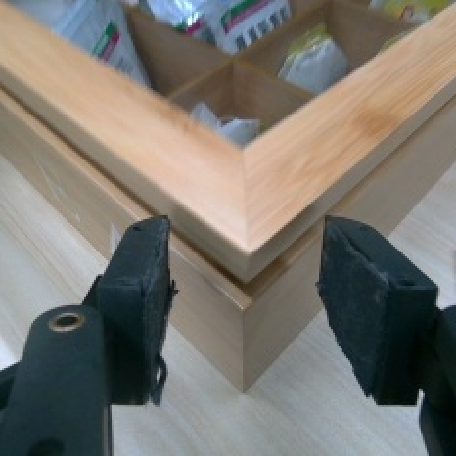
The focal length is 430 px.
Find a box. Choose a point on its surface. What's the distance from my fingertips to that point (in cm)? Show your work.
Where the fingertips would meet: pixel (242, 253), depth ≈ 11.2 cm
Box: pixel (104, 141), depth ≈ 10.3 cm
Forward = object depth - fingertip depth = 10.3 - 11.2 = -0.9 cm
Right of the fingertips ≈ -3.4 cm
Down from the fingertips ≈ -2.8 cm
Total distance = √(forward² + right² + down²) = √((-0.9)² + (-3.4)² + (-2.8)²) = 4.5 cm
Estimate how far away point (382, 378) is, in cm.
7.5
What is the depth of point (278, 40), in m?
0.189
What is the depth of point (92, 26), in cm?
17.9
